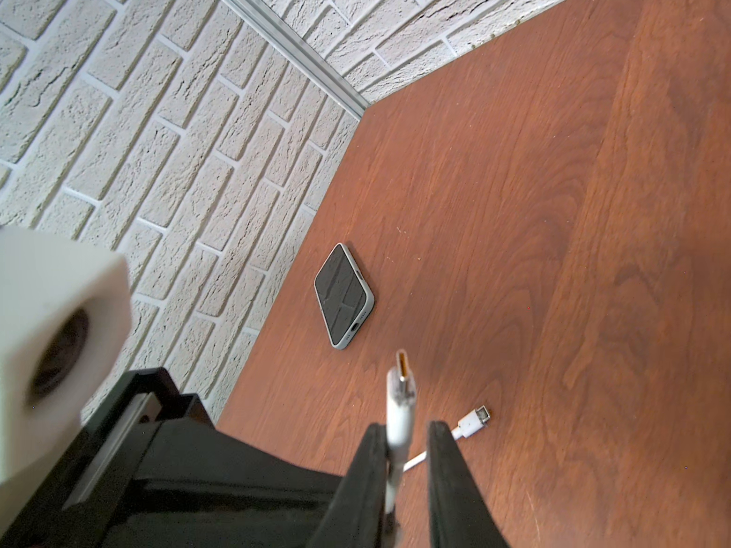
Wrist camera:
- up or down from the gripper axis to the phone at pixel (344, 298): down
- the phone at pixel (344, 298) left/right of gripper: left
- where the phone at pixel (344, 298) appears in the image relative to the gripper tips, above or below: above
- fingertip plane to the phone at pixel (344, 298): 27 cm
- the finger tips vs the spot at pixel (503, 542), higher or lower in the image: higher
